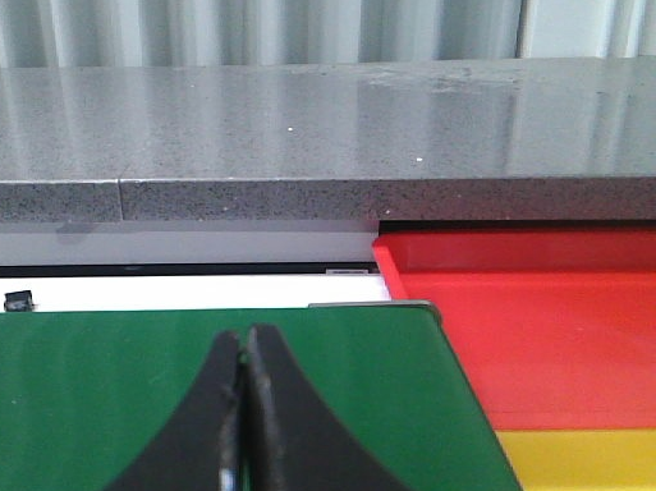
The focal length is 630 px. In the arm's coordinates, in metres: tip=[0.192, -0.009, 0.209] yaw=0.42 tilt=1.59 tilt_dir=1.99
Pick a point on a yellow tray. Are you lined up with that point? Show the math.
Yellow tray: at (588, 478)
Spot straight below the gripper: below the picture
Offset right in the picture ≈ 0.161 m
Offset up in the picture ≈ 0.164 m
Picture right, in the arm's axes = (cos(yaw), sin(yaw)) = (cos(0.42), sin(0.42)) = (0.913, 0.408)
Picture up, in the arm's axes = (-sin(yaw), cos(yaw)) = (-0.408, 0.913)
Move = offset right × picture right + offset up × picture up = 0.161 × (0.913, 0.408) + 0.164 × (-0.408, 0.913) = (0.080, 0.215) m
New position = tip + move = (0.192, -0.009) + (0.080, 0.215) = (0.272, 0.206) m
Distance to move = √(0.080² + 0.215²) = 0.229 m
Lined up (within 0.02 m)? 0.229 ≥ 0.02, so no
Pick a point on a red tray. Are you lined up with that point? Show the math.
Red tray: at (549, 310)
Spot straight below the gripper: below the picture
Offset right in the picture ≈ 0.218 m
Offset up in the picture ≈ 0.338 m
Picture right, in the arm's axes = (cos(yaw), sin(yaw)) = (cos(0.42), sin(0.42)) = (0.913, 0.408)
Picture up, in the arm's axes = (-sin(yaw), cos(yaw)) = (-0.408, 0.913)
Move = offset right × picture right + offset up × picture up = 0.218 × (0.913, 0.408) + 0.338 × (-0.408, 0.913) = (0.061, 0.398) m
New position = tip + move = (0.192, -0.009) + (0.061, 0.398) = (0.253, 0.389) m
Distance to move = √(0.061² + 0.398²) = 0.403 m
Lined up (within 0.02 m)? 0.403 ≥ 0.02, so no
